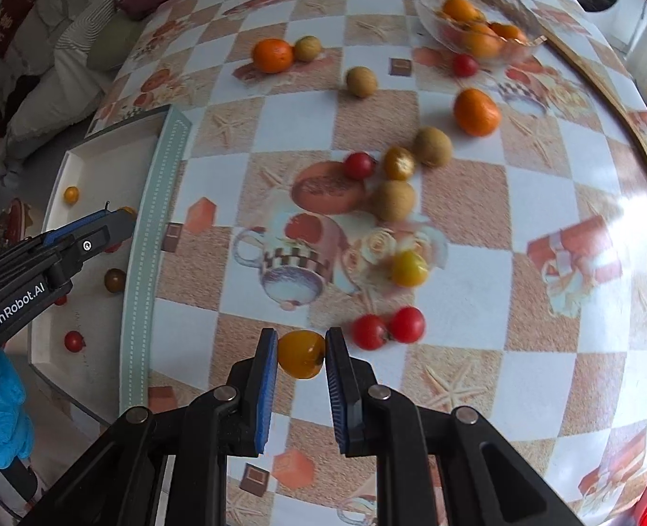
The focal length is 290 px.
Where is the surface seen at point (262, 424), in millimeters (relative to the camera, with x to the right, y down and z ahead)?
(-15, 42, 67)

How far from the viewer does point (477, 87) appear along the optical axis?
0.622 ft

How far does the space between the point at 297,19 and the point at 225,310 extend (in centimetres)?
32.0

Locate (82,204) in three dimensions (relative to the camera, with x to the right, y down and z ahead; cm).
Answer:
(-29.2, -7.4, 26.1)

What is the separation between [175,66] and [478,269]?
0.40 metres

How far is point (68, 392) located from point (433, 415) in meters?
0.37

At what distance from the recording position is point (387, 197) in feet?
0.56

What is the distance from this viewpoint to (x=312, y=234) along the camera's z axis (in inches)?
7.68

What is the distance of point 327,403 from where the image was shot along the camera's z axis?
6.75 inches

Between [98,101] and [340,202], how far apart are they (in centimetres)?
145.0

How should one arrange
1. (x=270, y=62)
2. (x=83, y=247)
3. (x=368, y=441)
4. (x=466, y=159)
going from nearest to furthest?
(x=368, y=441)
(x=83, y=247)
(x=466, y=159)
(x=270, y=62)

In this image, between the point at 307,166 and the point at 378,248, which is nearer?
the point at 378,248

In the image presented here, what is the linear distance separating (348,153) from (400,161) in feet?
0.15

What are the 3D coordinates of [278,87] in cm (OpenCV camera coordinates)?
(-3.8, -16.0, 22.9)

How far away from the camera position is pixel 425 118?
0.636 feet

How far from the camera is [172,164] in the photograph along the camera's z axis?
22.4 cm

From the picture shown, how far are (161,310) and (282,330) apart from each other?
0.355 feet

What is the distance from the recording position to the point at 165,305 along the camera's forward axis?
21.0 centimetres

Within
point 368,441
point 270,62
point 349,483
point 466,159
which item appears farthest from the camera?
point 270,62

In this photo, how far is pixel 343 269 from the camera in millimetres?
187

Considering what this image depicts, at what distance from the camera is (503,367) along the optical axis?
6.00 inches

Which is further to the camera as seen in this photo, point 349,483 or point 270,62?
point 270,62
